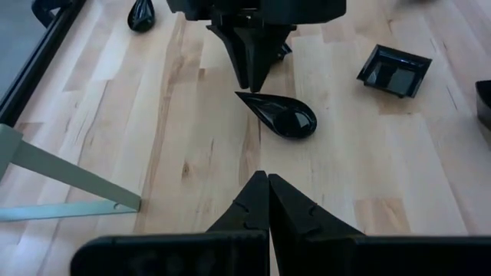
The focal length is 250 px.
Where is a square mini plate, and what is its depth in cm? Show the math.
Position in the image: (394, 70)
Edge pixels: (366, 61), (421, 80)
Size in the image = √((421 - 366)² + (80 - 61)²) = 58 px
True size ≈ 6.1 cm
Distance = focal length × true size / size in the image = 250 × 6.1 / 58 = 26.3 cm
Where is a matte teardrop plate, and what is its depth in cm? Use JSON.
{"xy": [285, 114], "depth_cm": 27.2}
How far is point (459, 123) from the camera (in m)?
0.251
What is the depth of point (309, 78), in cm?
31.1
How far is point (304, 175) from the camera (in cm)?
25.2
